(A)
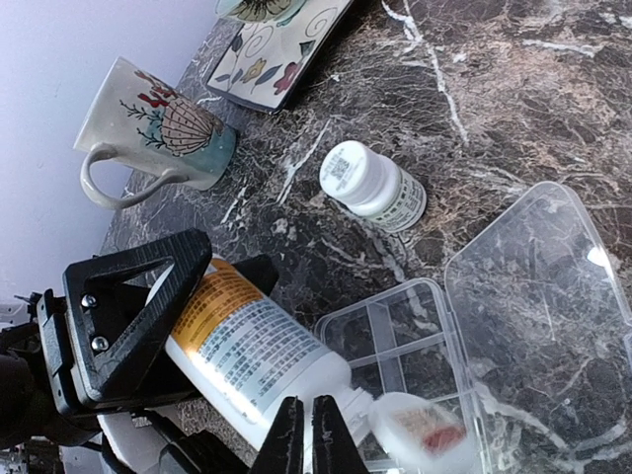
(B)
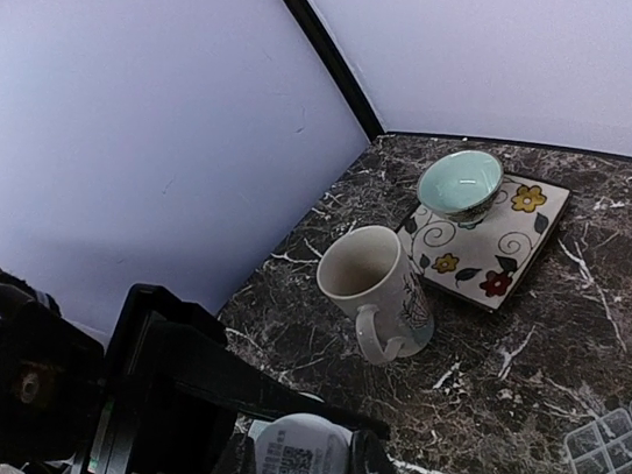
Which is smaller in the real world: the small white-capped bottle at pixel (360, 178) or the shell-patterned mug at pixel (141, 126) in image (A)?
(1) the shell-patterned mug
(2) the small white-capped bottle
2
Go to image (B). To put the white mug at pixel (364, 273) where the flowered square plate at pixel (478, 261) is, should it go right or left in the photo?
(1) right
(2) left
1
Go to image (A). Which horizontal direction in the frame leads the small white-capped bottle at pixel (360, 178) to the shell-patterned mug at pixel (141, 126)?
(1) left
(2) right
1
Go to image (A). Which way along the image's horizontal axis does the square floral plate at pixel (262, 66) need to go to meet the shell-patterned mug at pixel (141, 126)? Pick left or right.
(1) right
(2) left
2
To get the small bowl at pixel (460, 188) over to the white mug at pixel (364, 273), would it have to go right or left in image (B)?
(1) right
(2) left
2
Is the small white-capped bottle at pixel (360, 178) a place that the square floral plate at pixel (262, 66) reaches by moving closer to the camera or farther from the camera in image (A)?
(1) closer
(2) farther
1
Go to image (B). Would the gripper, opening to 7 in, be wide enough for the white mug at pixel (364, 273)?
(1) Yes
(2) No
1
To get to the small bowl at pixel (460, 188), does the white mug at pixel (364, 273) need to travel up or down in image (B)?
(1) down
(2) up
2
